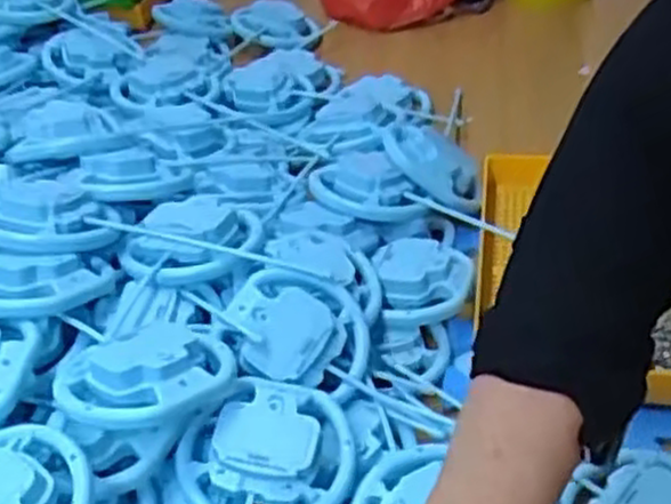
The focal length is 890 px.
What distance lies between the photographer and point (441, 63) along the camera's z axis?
115.6 cm

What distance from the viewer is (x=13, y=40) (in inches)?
39.10

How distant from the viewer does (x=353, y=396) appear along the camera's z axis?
587mm

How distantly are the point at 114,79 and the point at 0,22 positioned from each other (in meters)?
0.158

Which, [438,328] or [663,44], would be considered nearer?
[663,44]

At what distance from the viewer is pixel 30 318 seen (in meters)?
0.566

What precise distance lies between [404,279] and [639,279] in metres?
0.282

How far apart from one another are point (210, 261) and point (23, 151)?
199 mm

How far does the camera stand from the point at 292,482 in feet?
1.688

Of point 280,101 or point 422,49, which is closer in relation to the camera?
point 280,101

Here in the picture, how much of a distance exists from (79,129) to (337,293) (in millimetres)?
257

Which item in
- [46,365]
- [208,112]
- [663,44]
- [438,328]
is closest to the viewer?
[663,44]

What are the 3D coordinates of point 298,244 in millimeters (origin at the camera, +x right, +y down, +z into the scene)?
(-28, -6, 658)

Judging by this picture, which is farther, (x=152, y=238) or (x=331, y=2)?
(x=331, y=2)

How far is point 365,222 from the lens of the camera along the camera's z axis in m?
0.735

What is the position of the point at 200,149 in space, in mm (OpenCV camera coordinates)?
(-120, -90, 789)

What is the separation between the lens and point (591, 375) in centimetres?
39.2

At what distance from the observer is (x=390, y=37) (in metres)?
1.152

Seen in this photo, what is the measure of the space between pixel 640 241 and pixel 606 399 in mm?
72

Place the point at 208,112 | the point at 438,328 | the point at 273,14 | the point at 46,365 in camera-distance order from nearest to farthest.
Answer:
the point at 46,365, the point at 438,328, the point at 208,112, the point at 273,14

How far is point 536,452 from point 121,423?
0.233 m

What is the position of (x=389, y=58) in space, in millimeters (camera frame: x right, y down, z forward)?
(69, -247, 1148)

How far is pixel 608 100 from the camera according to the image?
0.409m
